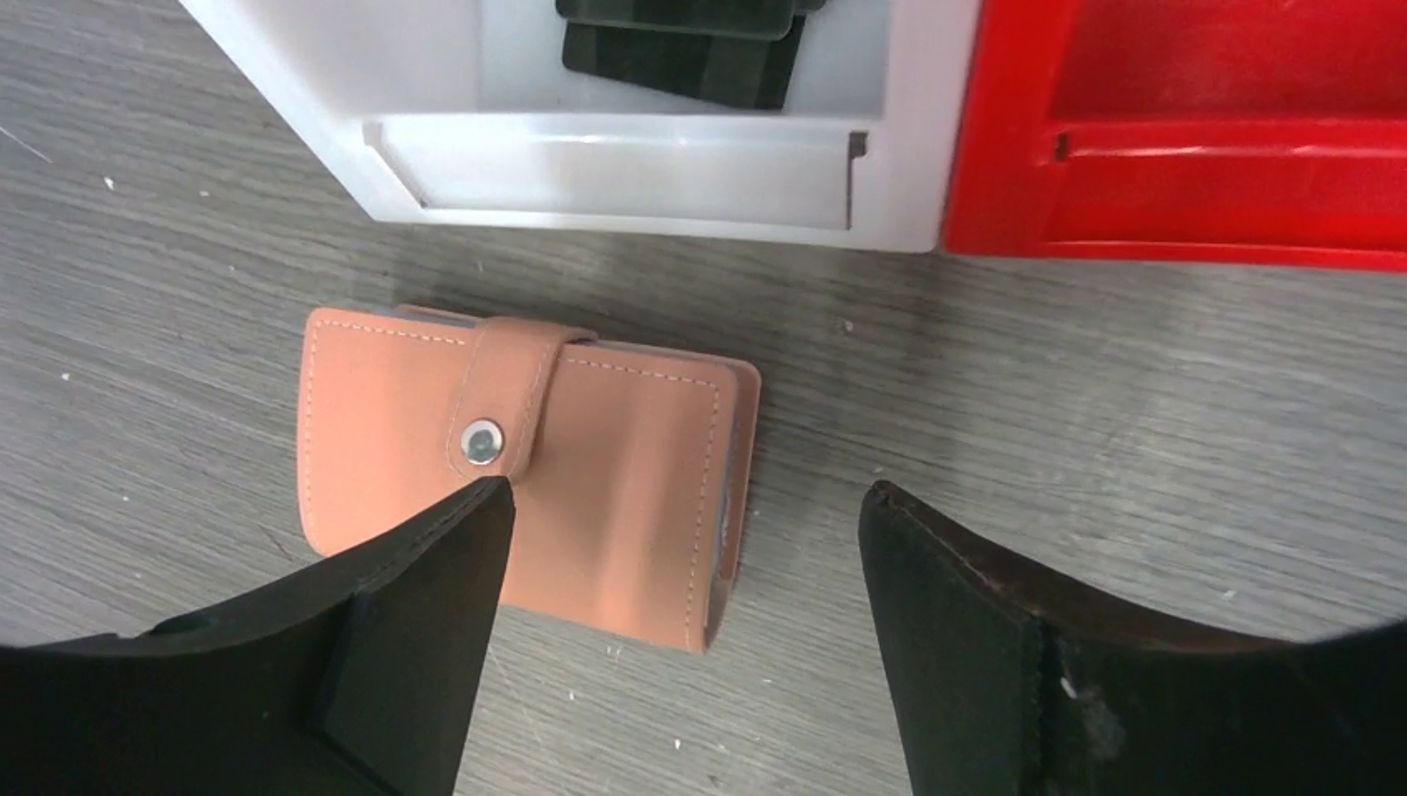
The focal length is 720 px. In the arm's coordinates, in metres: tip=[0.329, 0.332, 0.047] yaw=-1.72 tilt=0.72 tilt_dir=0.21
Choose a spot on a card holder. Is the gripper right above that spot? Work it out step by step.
Card holder: at (613, 423)
Where the gripper would land: (682, 491)
Offset right in the image ≈ -0.015 m
Offset up in the image ≈ 0.013 m
Image right, in the arm's axes = (cos(yaw), sin(yaw)) = (cos(-1.72), sin(-1.72)) = (-0.149, -0.989)
Image up, in the arm's axes = (-sin(yaw), cos(yaw)) = (0.989, -0.149)
Move = offset right · image right + offset up · image up = -0.015 · (-0.149, -0.989) + 0.013 · (0.989, -0.149) = (0.015, 0.013) m
Target = tip + move = (0.329, 0.332) + (0.015, 0.013) = (0.344, 0.345) m
Distance to move = √(0.015² + 0.013²) = 0.01985 m
Lined up (within 0.02 m)? 0.01985 < 0.02, so yes
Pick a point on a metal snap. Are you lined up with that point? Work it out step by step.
Metal snap: at (481, 440)
Where the gripper would land: (682, 491)
Offset right in the image ≈ -0.043 m
Offset up in the image ≈ 0.010 m
Image right, in the arm's axes = (cos(yaw), sin(yaw)) = (cos(-1.72), sin(-1.72)) = (-0.149, -0.989)
Image up, in the arm's axes = (-sin(yaw), cos(yaw)) = (0.989, -0.149)
Move = offset right · image right + offset up · image up = -0.043 · (-0.149, -0.989) + 0.010 · (0.989, -0.149) = (0.016, 0.041) m
Target = tip + move = (0.329, 0.332) + (0.016, 0.041) = (0.345, 0.373) m
Distance to move = √(0.016² + 0.041²) = 0.044 m
Lined up (within 0.02 m)? 0.044 ≥ 0.02, so no
